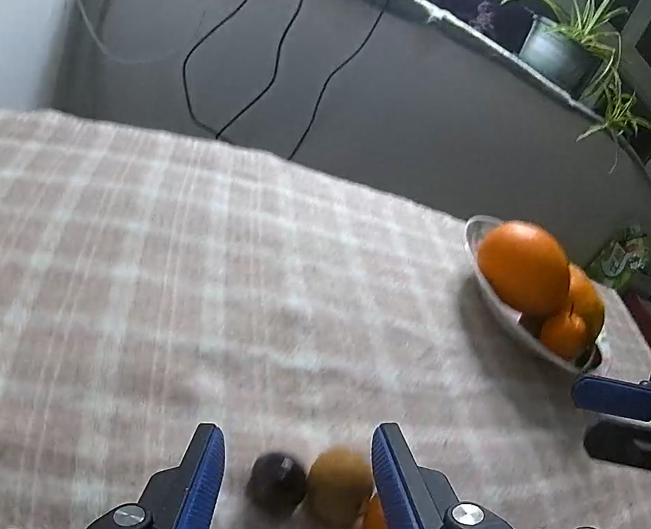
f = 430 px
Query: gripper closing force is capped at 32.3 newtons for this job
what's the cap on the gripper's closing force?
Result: the closing force is capped at 32.3 newtons.
Query: Which of these two is further from the camera: the spot at (x=177, y=383), the spot at (x=411, y=302)?
Result: the spot at (x=411, y=302)
Query: How far off is the spot at (x=177, y=383) from the tablecloth at (x=86, y=309), in centimeters?
Result: 5.8 centimeters
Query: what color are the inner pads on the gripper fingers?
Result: dark blue
Query: In terms of distance from the camera, does the spot at (x=436, y=126) exceed the tablecloth at (x=86, y=309)?
Result: yes
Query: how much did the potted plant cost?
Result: can't tell from the photo
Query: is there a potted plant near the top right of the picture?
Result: yes, there's a potted plant up there.
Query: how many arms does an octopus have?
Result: an octopus has eight arms.
